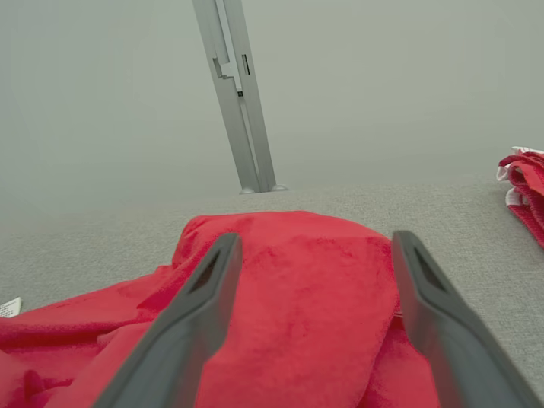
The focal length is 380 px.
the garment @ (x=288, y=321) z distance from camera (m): 0.195
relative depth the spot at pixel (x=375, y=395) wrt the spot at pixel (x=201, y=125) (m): -0.578
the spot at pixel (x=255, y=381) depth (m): 0.174
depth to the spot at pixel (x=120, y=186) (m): 0.854
